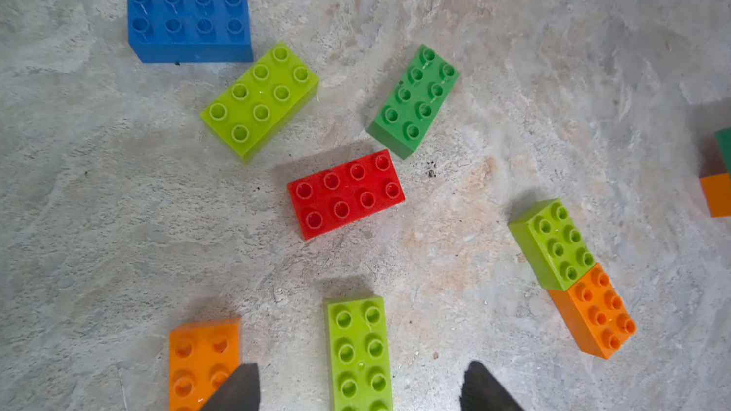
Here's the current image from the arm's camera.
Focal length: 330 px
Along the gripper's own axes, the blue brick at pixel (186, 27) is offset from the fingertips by 0.096 meters left, 0.080 meters up and 0.136 meters forward.
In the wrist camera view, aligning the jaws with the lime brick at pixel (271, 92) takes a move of 0.051 meters left and 0.049 meters up.
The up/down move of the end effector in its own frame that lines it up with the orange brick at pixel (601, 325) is 0.073 meters down.
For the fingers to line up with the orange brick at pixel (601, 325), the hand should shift 0.147 meters right.
